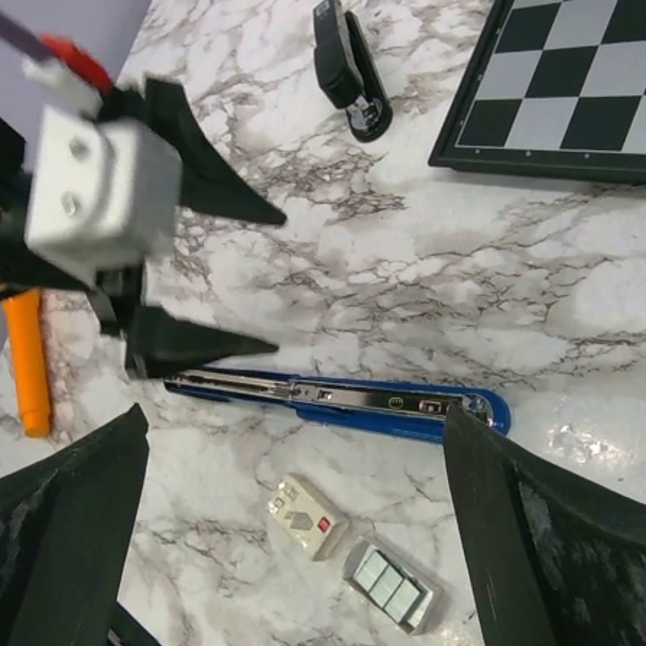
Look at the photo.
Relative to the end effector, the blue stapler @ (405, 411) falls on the right.
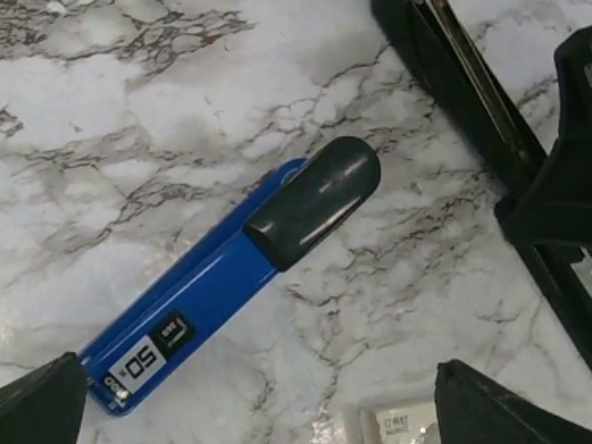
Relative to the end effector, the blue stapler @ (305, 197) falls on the right.
